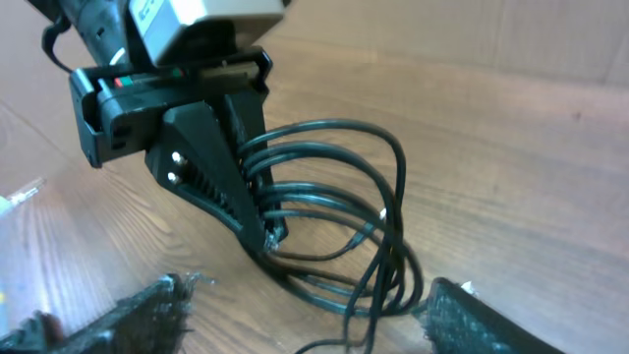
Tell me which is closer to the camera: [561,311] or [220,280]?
[561,311]

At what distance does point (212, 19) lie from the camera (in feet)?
0.355

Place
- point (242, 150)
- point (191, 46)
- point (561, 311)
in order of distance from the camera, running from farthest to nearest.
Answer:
1. point (561, 311)
2. point (242, 150)
3. point (191, 46)

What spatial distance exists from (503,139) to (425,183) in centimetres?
12.8

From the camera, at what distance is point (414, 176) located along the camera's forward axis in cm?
44.1

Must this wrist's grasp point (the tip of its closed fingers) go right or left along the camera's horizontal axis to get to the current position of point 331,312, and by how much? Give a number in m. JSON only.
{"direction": "right", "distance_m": 0.022}

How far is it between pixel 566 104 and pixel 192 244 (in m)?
0.579

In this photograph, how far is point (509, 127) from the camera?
0.448m

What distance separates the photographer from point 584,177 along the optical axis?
368mm

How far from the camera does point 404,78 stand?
0.595 meters

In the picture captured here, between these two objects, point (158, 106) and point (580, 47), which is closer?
point (158, 106)

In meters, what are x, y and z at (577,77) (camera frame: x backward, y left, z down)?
(-0.463, -0.389, -0.144)

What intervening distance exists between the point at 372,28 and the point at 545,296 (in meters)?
0.555

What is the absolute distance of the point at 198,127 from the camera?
144 mm

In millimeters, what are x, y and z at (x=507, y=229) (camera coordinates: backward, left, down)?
(-356, -220, 61)

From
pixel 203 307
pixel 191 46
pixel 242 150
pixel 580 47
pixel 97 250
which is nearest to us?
pixel 191 46

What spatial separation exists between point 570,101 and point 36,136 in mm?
1028

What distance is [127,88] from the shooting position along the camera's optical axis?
0.135 m

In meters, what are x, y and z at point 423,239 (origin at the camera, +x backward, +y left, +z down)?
(-0.379, -0.132, 0.076)

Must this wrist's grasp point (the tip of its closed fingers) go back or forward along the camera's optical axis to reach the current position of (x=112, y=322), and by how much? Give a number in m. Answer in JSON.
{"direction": "back", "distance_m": 0.029}

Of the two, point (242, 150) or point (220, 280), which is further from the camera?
point (220, 280)

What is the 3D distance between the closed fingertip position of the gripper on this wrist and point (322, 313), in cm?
28.9

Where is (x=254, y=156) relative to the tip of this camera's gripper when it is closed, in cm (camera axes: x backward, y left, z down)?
(-6.3, 2.8, -4.4)

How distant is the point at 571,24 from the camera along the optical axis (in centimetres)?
42.6

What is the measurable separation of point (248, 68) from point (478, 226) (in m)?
0.320

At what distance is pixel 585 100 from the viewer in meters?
0.438

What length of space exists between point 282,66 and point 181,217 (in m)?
0.436
